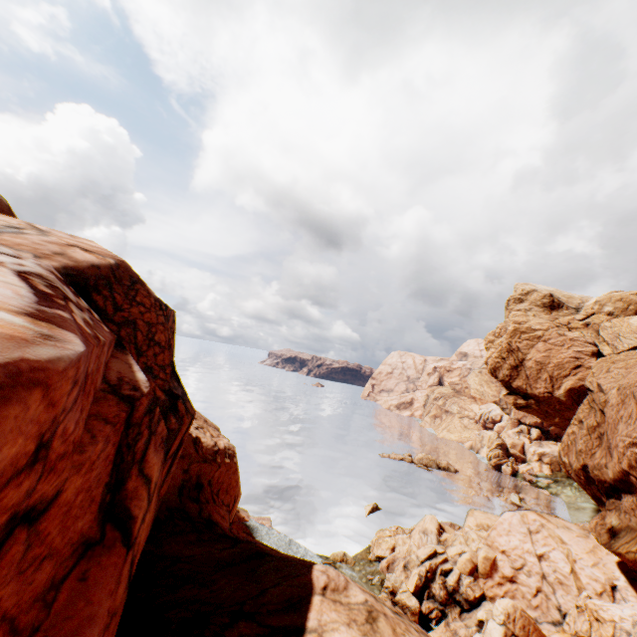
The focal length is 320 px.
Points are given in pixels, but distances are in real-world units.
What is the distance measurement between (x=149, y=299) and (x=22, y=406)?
7.75 m

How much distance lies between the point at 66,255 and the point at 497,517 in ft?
136

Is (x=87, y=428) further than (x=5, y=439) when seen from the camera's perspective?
Yes

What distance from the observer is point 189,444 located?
15.3 meters

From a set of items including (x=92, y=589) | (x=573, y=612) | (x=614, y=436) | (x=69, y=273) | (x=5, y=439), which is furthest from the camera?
(x=573, y=612)

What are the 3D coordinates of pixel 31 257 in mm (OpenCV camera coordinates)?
(-6374, -1359, 7070)

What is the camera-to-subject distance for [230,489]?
643 inches

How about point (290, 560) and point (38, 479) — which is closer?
point (38, 479)

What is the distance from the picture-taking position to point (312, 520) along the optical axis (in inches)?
1625

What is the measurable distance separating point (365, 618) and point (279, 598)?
2.11 m

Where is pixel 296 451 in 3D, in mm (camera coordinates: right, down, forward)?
(-4645, 27560, 66062)

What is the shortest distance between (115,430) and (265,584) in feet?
19.2

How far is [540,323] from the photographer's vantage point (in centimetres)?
5466

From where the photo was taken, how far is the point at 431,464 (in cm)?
7100

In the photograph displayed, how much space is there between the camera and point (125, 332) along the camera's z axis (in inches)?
325

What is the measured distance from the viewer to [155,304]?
10289 mm

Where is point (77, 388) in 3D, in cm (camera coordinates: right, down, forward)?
(-302, 88, 398)

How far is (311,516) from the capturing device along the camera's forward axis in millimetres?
42219

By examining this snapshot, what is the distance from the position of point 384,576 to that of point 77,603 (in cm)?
3547

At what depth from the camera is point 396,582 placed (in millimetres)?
27484

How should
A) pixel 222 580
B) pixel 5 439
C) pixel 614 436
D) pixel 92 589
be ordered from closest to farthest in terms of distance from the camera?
1. pixel 5 439
2. pixel 92 589
3. pixel 222 580
4. pixel 614 436

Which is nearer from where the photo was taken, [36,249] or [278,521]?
[36,249]

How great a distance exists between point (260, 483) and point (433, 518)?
85.4 ft
